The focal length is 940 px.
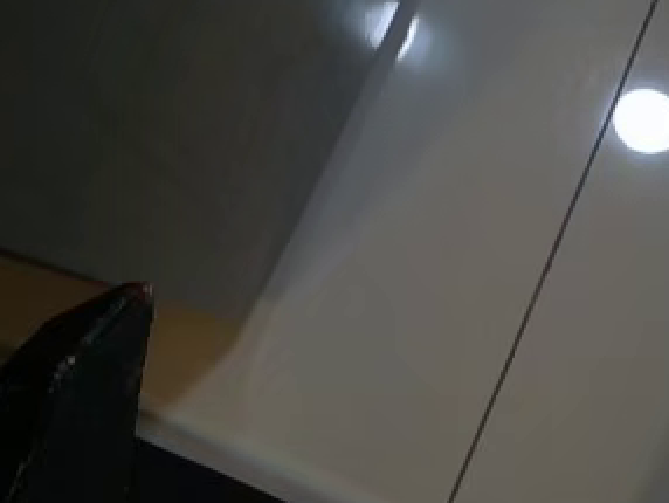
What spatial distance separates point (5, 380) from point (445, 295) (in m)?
0.639

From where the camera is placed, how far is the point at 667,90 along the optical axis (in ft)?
2.347

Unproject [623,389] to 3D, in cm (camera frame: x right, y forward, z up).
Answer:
(21.4, 69.0, -10.2)

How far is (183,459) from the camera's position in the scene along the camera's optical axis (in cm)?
75.5

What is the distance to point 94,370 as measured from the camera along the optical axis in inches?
3.71

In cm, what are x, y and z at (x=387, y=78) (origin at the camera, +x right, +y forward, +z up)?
(4.3, 75.6, 14.1)

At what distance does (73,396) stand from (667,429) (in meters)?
0.663

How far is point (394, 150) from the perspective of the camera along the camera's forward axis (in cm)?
73.7

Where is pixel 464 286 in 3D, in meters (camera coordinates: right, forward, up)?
(0.099, 0.715, -0.027)

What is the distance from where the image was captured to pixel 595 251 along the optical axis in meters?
0.701

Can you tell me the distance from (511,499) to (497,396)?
0.075m

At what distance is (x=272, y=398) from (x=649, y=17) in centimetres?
42.3

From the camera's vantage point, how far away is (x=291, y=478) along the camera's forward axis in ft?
2.406

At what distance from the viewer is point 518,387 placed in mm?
698

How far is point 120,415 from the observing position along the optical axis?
103 mm

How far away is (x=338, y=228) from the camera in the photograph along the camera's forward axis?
2.431 ft

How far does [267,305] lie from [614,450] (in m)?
0.286
